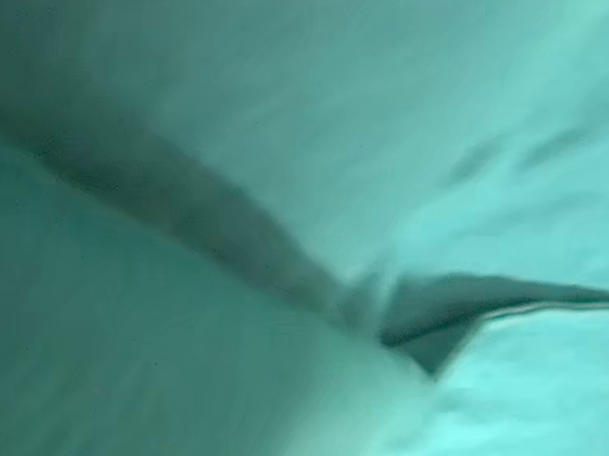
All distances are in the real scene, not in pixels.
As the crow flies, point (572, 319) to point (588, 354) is 3.0 cm.
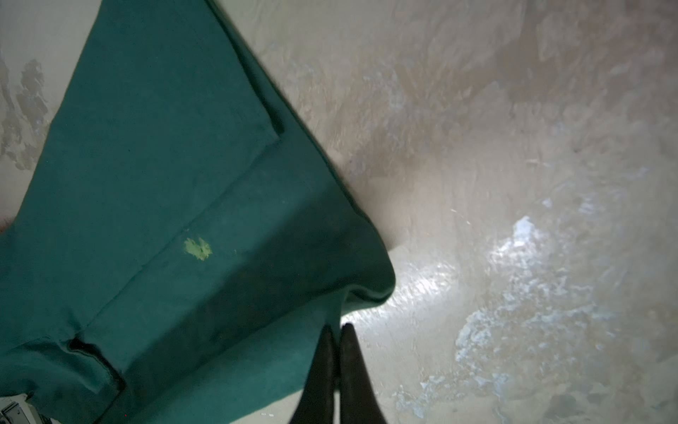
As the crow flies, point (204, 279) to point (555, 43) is 26.7 cm.
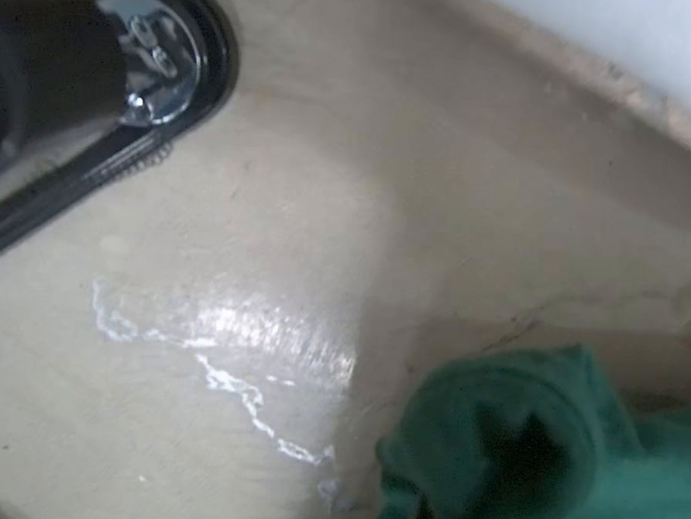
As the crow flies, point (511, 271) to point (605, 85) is 5.9 cm.
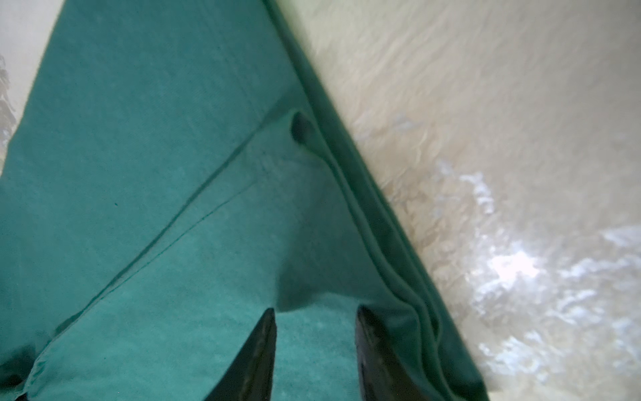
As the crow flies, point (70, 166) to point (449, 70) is 17.8 cm.
